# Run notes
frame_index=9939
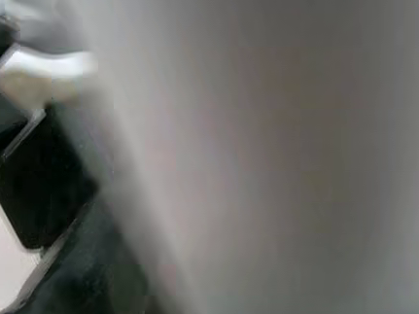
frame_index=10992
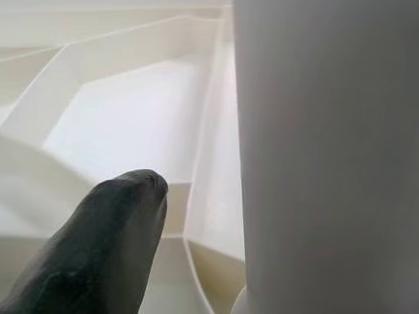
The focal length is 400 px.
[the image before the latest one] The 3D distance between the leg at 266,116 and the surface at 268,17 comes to 2.1 centimetres.
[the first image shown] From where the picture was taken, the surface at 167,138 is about 9.4 centimetres away.
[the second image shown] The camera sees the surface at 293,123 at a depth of 5.9 centimetres.
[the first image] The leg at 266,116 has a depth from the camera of 8.6 centimetres.
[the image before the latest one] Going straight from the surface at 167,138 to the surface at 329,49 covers 4.1 centimetres.
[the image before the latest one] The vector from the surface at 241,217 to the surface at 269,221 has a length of 0.7 centimetres.
